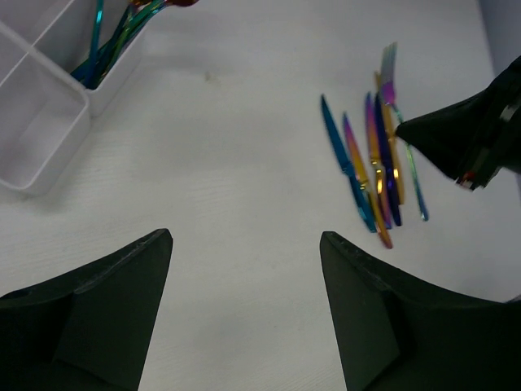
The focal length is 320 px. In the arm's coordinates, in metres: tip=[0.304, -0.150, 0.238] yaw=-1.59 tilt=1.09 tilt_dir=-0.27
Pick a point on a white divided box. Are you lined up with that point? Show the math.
White divided box: at (32, 114)
Spot straight below the gripper: (164, 242)
Offset right in the picture ≈ -0.129 m
Offset up in the picture ≈ 0.115 m
Picture right, in the arm's axes = (cos(yaw), sin(yaw)) = (cos(-1.59), sin(-1.59)) = (-0.019, -1.000)
Picture up, in the arm's axes = (-sin(yaw), cos(yaw)) = (1.000, -0.019)
Move = offset right × picture right + offset up × picture up = -0.129 × (-0.019, -1.000) + 0.115 × (1.000, -0.019) = (0.117, 0.127) m
Goal = tip + move = (0.304, -0.150) + (0.117, 0.127) = (0.421, -0.023) m
Distance to move = √(0.117² + 0.127²) = 0.173 m
Lined up (within 0.02 m)? 0.173 ≥ 0.02, so no
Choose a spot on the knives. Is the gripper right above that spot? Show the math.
Knives: at (374, 151)
Spot straight below the gripper: (164, 242)
Offset right in the picture ≈ 0.300 m
Offset up in the picture ≈ 0.142 m
Picture right, in the arm's axes = (cos(yaw), sin(yaw)) = (cos(-1.59), sin(-1.59)) = (-0.019, -1.000)
Picture up, in the arm's axes = (-sin(yaw), cos(yaw)) = (1.000, -0.019)
Move = offset right × picture right + offset up × picture up = 0.300 × (-0.019, -1.000) + 0.142 × (1.000, -0.019) = (0.136, -0.303) m
Goal = tip + move = (0.304, -0.150) + (0.136, -0.303) = (0.440, -0.453) m
Distance to move = √(0.136² + (-0.303)²) = 0.332 m
Lined up (within 0.02 m)? 0.332 ≥ 0.02, so no
